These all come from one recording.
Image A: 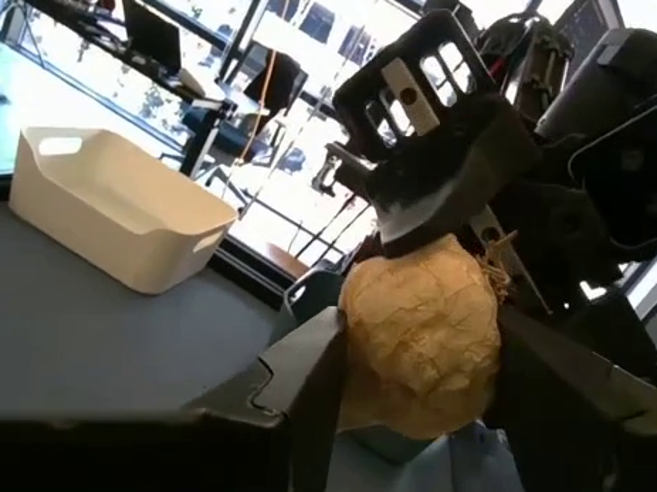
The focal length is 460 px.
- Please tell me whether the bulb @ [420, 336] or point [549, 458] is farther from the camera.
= bulb @ [420, 336]
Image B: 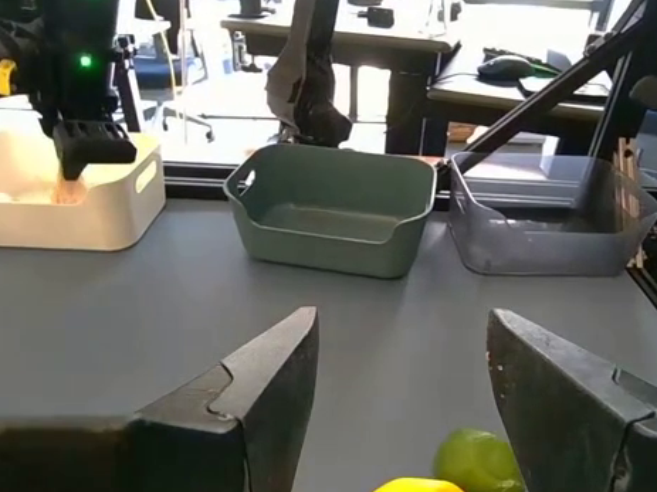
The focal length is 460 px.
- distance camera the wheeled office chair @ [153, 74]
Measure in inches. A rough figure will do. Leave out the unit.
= 98
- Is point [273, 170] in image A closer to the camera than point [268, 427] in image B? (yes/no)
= no
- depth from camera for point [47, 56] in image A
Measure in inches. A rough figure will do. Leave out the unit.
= 134
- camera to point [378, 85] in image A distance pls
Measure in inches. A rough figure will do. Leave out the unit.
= 7
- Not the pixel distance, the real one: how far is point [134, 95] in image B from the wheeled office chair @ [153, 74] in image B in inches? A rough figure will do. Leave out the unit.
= 21
